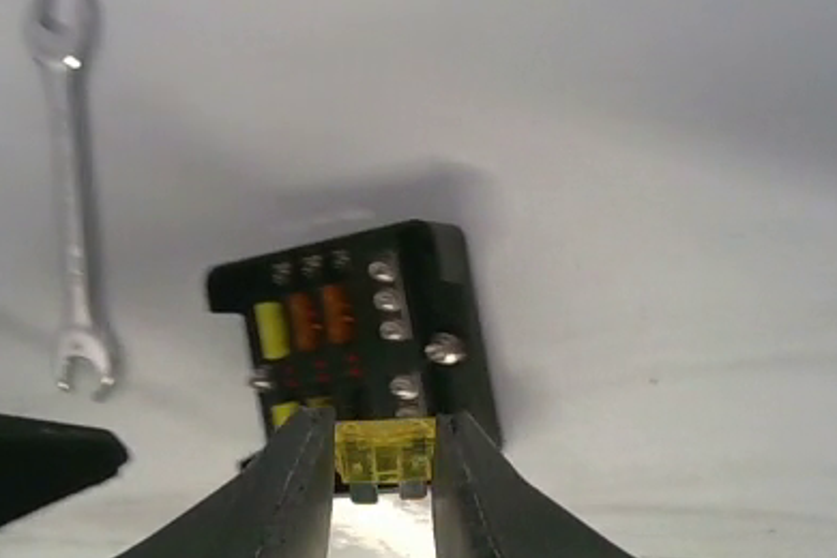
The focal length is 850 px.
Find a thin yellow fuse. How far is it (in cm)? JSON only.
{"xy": [385, 451], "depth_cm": 13.9}
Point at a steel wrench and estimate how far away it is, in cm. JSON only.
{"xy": [61, 43], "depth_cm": 34.9}
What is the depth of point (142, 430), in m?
0.351
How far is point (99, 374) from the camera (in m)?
0.354
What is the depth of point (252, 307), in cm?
29.3
